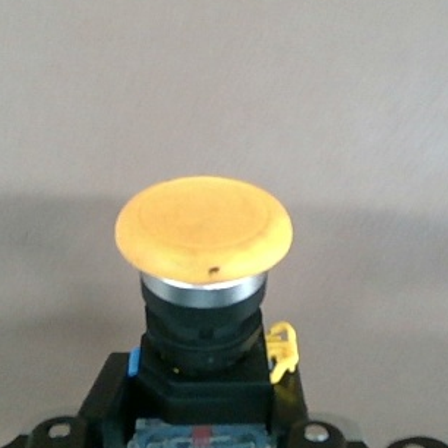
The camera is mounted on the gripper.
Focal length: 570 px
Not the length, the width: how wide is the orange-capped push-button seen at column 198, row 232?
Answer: Maybe 3.9 centimeters.
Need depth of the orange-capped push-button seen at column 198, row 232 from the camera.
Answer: I'd say 12.4 centimeters.
